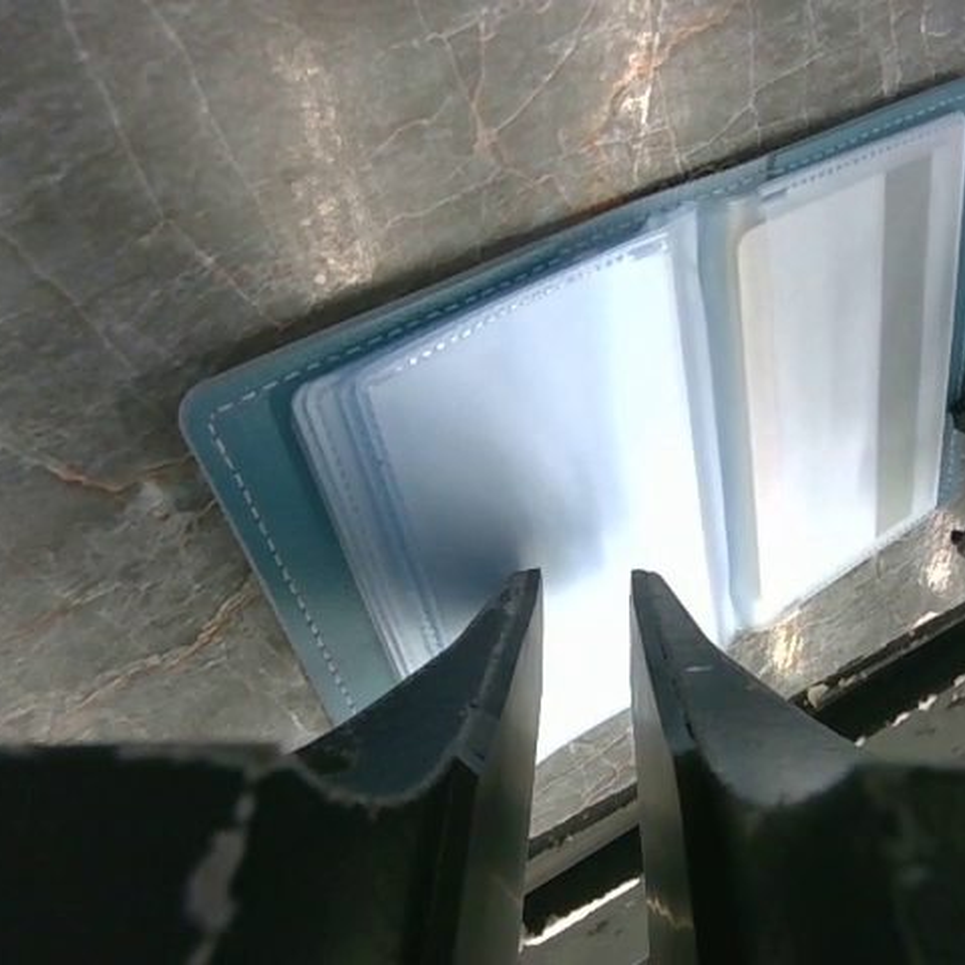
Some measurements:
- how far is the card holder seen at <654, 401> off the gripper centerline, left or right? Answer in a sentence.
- The left/right displacement of the card holder seen at <654, 401> relative to the tool tip is 1.2 centimeters to the right.
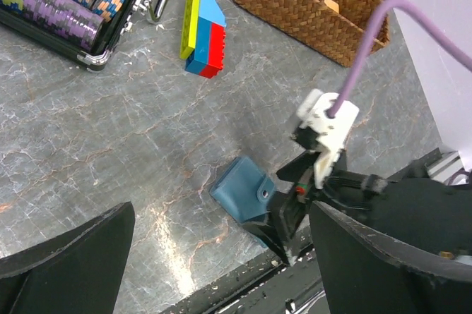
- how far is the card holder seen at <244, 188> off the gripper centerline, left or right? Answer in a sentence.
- The left/right displacement of the card holder seen at <244, 188> relative to the tool tip is 2.7 centimeters to the right.
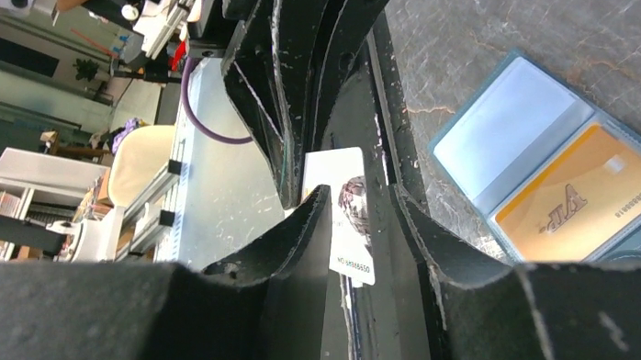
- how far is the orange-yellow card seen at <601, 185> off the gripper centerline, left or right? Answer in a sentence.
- The left/right displacement of the orange-yellow card seen at <601, 185> relative to the tool tip is 13.5 centimeters to the right.
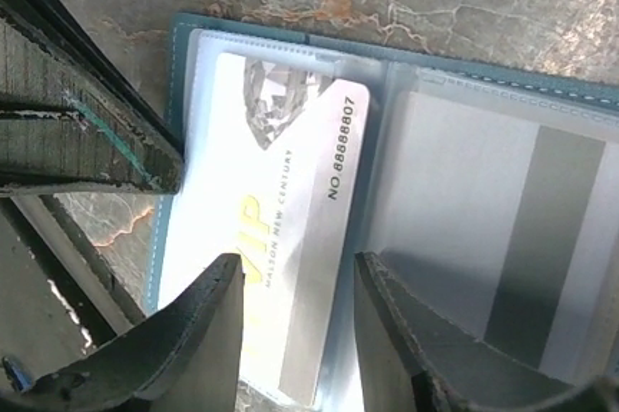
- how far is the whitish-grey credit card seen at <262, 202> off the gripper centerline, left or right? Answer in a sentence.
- The left/right displacement of the whitish-grey credit card seen at <262, 202> relative to the tool tip is 1.0 centimeters to the left.
